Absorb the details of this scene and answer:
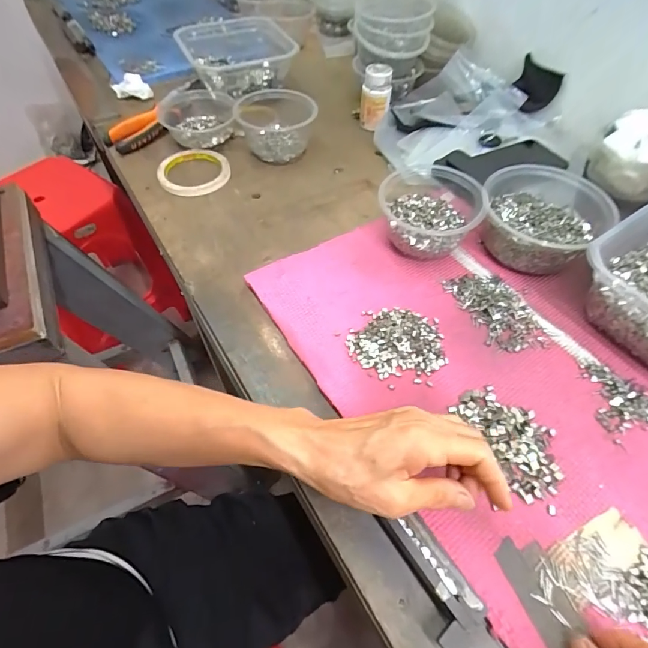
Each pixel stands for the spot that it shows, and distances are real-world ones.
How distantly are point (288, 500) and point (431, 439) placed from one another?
357 mm

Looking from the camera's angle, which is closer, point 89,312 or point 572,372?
point 572,372

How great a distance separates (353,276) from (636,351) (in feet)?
0.94

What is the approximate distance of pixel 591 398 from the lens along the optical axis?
0.36 metres

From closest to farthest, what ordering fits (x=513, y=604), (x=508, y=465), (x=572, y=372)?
1. (x=513, y=604)
2. (x=508, y=465)
3. (x=572, y=372)

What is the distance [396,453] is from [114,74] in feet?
2.64

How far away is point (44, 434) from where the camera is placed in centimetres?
28.4

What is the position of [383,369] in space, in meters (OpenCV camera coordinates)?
(0.056, 0.043, 0.377)

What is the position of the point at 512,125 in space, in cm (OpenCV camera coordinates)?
(29.0, -30.6, 61.0)

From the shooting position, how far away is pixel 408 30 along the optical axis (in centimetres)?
55.9

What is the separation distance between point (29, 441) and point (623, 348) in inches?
20.22

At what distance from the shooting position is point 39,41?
1.12 meters

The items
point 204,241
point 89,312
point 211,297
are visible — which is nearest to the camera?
point 211,297

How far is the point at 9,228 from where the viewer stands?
1.787 feet

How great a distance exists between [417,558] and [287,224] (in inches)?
15.66

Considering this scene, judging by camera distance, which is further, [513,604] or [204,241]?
[204,241]

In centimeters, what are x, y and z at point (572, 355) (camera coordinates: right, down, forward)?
(24.3, 3.1, 39.0)

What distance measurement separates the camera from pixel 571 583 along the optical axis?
11.14 inches

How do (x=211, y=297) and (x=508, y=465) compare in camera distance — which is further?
(x=211, y=297)

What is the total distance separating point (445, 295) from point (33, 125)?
159.7 cm

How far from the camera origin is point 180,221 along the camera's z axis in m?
0.52

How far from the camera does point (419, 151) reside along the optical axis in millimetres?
600

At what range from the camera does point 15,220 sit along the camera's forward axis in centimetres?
55.2
